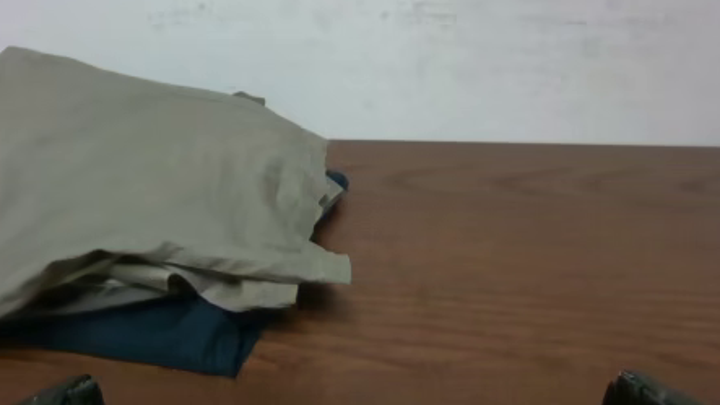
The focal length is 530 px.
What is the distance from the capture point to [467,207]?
49.7 centimetres

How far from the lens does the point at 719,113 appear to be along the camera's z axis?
2.039 ft

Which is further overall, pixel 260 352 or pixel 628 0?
pixel 628 0

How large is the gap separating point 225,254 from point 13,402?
0.15m

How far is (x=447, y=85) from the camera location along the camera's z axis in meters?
0.60

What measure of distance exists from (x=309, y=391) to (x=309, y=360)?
0.02 metres

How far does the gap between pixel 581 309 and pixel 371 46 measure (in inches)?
13.65

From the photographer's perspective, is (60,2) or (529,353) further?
(60,2)

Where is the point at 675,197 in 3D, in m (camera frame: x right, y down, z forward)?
(0.316, -0.005, 0.527)

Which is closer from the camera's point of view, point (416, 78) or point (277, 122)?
point (277, 122)

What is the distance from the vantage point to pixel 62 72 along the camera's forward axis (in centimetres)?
42.4

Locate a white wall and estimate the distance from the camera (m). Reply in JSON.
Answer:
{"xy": [483, 18], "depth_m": 0.563}

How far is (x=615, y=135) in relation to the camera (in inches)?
24.93

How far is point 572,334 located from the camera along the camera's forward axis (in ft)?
1.16

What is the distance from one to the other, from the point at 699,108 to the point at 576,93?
153 millimetres

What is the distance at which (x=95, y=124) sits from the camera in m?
0.39

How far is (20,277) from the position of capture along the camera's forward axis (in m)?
0.24

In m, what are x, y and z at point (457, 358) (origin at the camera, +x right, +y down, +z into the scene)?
(0.061, 0.098, 0.331)
